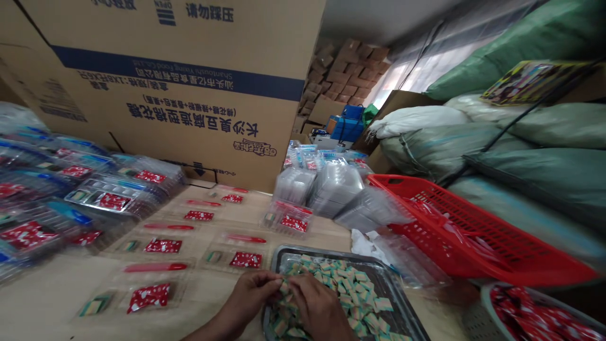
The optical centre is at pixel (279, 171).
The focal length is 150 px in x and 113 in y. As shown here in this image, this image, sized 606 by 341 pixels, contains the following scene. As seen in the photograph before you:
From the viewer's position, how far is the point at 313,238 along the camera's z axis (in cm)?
44.5

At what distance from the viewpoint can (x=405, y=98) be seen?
3.387ft

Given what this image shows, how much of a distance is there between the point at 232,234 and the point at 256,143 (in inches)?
14.06

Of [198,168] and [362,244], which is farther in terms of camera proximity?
[198,168]

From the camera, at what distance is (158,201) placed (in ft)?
1.513

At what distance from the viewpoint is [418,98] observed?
38.58 inches

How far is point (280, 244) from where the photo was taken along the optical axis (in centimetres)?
42.2

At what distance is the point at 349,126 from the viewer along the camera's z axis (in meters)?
1.489

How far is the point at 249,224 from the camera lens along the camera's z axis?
1.531 ft

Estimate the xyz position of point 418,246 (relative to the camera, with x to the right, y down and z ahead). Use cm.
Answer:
(41.8, 30.1, 45.2)

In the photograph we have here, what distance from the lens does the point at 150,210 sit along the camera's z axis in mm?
449

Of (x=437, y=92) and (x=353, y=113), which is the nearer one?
(x=437, y=92)

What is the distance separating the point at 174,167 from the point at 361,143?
5.091 feet

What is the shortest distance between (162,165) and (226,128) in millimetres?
281

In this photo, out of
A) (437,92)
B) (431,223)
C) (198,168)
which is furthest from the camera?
(437,92)

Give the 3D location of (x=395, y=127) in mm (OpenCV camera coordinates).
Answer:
(784, -396, 1015)

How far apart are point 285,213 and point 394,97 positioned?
1348mm

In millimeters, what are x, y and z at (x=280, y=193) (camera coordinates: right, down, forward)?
(4, 98, 504)

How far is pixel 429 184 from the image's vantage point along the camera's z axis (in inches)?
26.88

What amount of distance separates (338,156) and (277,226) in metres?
0.654

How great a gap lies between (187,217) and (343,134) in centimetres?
161.2

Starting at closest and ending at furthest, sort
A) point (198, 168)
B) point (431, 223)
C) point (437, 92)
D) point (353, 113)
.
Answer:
point (431, 223), point (198, 168), point (437, 92), point (353, 113)
